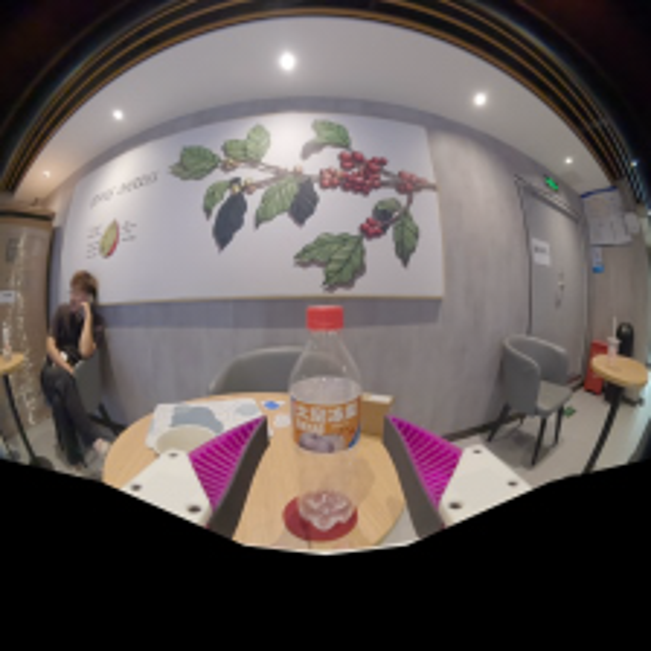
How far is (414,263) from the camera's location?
1.354m

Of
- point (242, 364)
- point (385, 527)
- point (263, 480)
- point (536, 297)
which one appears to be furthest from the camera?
point (536, 297)

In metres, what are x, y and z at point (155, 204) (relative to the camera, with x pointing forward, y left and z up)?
(1.196, 1.076, 0.754)

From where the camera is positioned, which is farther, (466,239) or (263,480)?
(466,239)

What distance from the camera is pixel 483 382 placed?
1536 mm

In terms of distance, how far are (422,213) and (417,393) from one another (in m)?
1.104

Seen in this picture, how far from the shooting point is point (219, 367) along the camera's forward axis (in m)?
1.391

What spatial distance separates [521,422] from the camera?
1.551 m

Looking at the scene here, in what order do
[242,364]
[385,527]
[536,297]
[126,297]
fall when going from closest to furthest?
1. [385,527]
2. [242,364]
3. [126,297]
4. [536,297]

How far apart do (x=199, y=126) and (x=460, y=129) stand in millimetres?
1947

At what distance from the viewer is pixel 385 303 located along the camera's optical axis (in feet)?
4.596

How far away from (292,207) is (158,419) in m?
1.197

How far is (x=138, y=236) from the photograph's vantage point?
1.211 m

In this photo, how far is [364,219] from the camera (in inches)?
51.44

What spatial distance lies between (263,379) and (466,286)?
52.34 inches

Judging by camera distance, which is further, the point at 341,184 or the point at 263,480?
the point at 341,184

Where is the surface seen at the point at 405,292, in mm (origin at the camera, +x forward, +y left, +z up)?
(1370, -445, 179)

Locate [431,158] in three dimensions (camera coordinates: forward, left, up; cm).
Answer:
(129.7, -69.6, 109.0)

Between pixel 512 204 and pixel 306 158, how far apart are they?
5.225 ft

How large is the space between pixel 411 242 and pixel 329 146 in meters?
0.755

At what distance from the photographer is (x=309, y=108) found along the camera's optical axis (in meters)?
1.222

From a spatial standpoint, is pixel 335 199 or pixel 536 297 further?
pixel 536 297

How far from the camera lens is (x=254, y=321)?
1374 mm
